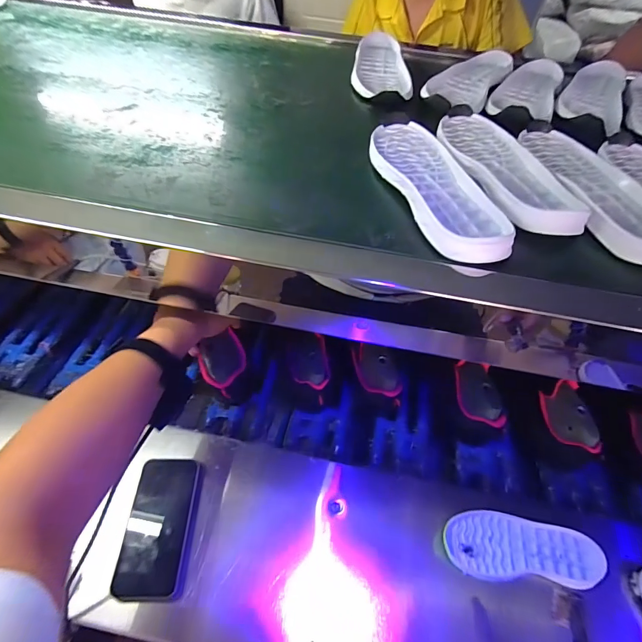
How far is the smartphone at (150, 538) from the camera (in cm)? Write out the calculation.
Edge pixels: (174, 459), (139, 601)
True size across the view ≈ 18.9 cm
Apparent size = √((174 − 139)² + (601 − 459)²) = 146 px
Focal length ≈ 370 px
Distance = focal length × true size ÷ apparent size = 370 × 18.9 ÷ 146 = 47.9 cm
